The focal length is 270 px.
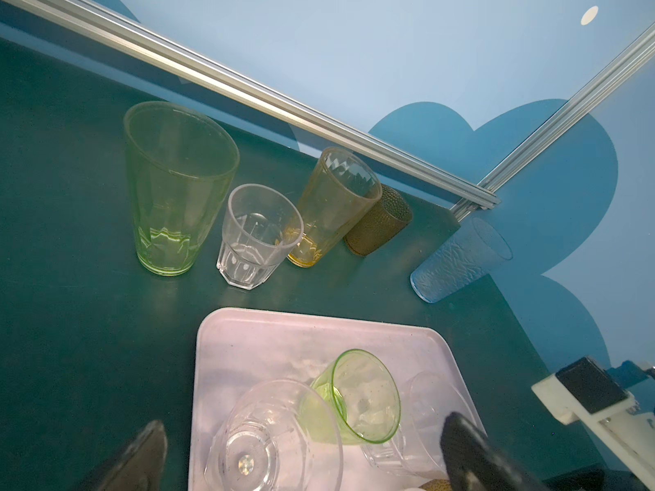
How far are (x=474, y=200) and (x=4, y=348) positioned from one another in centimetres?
85.1

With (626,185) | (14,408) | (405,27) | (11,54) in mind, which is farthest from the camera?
(626,185)

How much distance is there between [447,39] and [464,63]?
61 mm

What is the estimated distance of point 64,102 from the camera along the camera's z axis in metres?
0.318

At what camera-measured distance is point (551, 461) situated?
440 mm

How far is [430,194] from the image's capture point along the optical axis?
75.9cm

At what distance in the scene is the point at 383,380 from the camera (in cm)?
25.8

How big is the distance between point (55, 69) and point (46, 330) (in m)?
0.341

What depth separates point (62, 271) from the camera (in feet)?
0.724

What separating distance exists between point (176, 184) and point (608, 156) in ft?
2.554

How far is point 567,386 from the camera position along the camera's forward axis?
215 mm

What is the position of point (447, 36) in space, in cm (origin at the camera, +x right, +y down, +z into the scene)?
(19.7, -32.6, 49.8)

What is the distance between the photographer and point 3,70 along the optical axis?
29.7 cm

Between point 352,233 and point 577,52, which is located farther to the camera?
point 577,52

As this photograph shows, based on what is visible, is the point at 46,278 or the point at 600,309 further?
the point at 600,309

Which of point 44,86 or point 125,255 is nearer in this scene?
point 125,255

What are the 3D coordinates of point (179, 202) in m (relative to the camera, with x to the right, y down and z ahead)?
(-0.112, -0.030, 0.200)

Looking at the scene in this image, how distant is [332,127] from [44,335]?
1.560ft

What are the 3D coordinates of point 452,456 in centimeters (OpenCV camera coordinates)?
(3.9, 6.2, 8.7)

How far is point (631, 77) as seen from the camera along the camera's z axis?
0.593m

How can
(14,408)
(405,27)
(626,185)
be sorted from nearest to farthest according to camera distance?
(14,408) → (405,27) → (626,185)

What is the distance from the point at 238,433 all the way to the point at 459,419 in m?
0.211

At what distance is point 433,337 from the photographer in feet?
1.449
